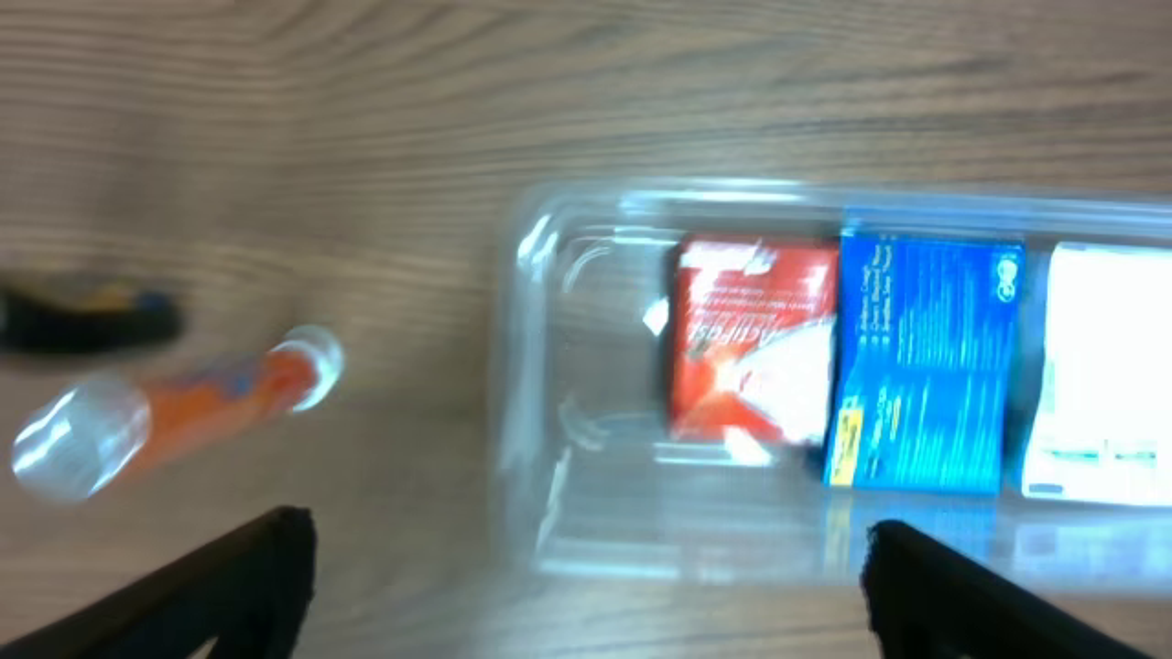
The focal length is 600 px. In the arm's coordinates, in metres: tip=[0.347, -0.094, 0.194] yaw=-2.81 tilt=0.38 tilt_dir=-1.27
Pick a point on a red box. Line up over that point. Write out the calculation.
Red box: pixel (749, 348)
Going straight down, the gripper lands at: (582, 370)
Offset right in the image ≈ 0.072 m
Offset up in the image ≈ 0.015 m
Image right, in the arm's axes = (cos(yaw), sin(yaw)) = (cos(-2.81), sin(-2.81)) = (-0.946, -0.326)
Image up, in the arm's axes = (-sin(yaw), cos(yaw)) = (0.326, -0.946)
Move = offset right × image right + offset up × image up = 0.072 × (-0.946, -0.326) + 0.015 × (0.326, -0.946) = (-0.063, -0.038) m
New position = tip + move = (0.347, -0.094) + (-0.063, -0.038) = (0.284, -0.132) m
Distance to move = √((-0.063)² + (-0.038)²) = 0.074 m
Already lined up (within 0.02 m)? 0.074 ≥ 0.02, so no
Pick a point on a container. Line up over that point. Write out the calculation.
Container: pixel (533, 396)
Going straight down, the gripper lands at: (582, 370)
Offset right in the image ≈ -0.025 m
Offset up in the image ≈ -0.014 m
Image right, in the arm's axes = (cos(yaw), sin(yaw)) = (cos(-2.81), sin(-2.81)) = (-0.946, -0.326)
Image up, in the arm's axes = (-sin(yaw), cos(yaw)) = (0.326, -0.946)
Move = offset right × image right + offset up × image up = -0.025 × (-0.946, -0.326) + (-0.014) × (0.326, -0.946) = (0.019, 0.021) m
New position = tip + move = (0.347, -0.094) + (0.019, 0.021) = (0.366, -0.073) m
Distance to move = √(0.019² + 0.021²) = 0.028 m
Already lined up (within 0.02 m)? 0.028 ≥ 0.02, so no
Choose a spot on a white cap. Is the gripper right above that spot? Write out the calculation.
White cap: pixel (83, 440)
Going straight down, the gripper lands at: (582, 370)
Offset right in the image ≈ -0.137 m
Offset up in the image ≈ -0.002 m
Image right, in the arm's axes = (cos(yaw), sin(yaw)) = (cos(-2.81), sin(-2.81)) = (-0.946, -0.326)
Image up, in the arm's axes = (-sin(yaw), cos(yaw)) = (0.326, -0.946)
Move = offset right × image right + offset up × image up = -0.137 × (-0.946, -0.326) + (-0.002) × (0.326, -0.946) = (0.129, 0.047) m
New position = tip + move = (0.347, -0.094) + (0.129, 0.047) = (0.476, -0.047) m
Distance to move = √(0.129² + 0.047²) = 0.137 m
Lined up (within 0.02 m)? 0.137 ≥ 0.02, so no
